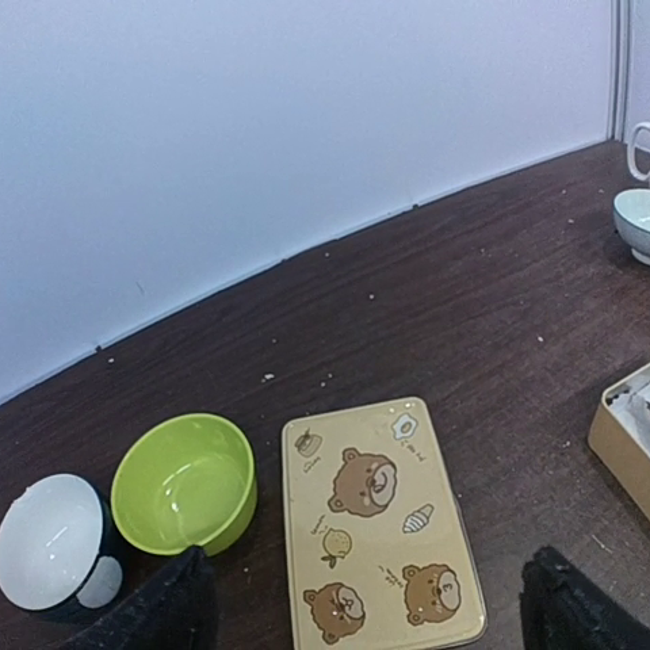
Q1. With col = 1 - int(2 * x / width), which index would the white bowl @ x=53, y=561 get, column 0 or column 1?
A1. Column 1

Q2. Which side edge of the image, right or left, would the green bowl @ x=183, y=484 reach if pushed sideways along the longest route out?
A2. Right

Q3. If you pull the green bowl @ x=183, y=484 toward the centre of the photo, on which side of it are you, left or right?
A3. Right

